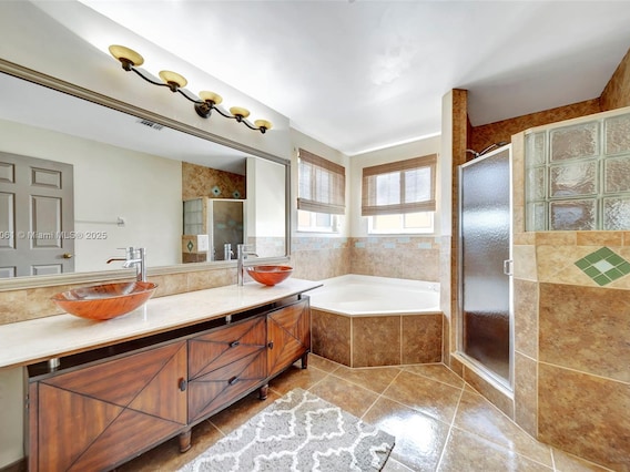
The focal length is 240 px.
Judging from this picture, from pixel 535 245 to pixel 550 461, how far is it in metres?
1.12

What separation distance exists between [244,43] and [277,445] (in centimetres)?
242

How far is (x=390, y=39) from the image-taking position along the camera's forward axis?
5.00 feet

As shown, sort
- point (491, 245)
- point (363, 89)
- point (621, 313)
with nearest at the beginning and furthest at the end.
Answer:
1. point (621, 313)
2. point (491, 245)
3. point (363, 89)

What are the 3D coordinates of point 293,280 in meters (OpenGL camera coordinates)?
(-0.20, -0.42, -2.29)

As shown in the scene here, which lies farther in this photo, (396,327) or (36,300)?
(396,327)

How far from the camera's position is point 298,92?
2118mm

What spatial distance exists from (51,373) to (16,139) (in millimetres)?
1098

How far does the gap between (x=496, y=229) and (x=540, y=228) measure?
33 cm

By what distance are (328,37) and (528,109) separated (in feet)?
7.01

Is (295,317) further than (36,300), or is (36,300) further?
(295,317)

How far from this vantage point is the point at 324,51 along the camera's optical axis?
1637 mm

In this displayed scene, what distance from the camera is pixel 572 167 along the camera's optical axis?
1.30 metres

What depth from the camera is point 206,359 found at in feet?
4.41

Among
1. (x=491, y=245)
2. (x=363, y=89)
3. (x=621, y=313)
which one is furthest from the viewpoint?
(x=363, y=89)

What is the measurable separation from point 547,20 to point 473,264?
5.20ft

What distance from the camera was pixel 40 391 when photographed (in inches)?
35.4

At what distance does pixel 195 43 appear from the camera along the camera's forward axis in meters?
1.60

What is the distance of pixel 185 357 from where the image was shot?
4.13ft

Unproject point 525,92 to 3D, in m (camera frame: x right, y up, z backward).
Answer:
(1.82, 1.24, -2.06)

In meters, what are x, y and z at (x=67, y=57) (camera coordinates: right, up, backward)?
(-1.29, 0.94, -1.30)

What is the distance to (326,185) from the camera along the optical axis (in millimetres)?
3259

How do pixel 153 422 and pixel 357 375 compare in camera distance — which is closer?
pixel 153 422
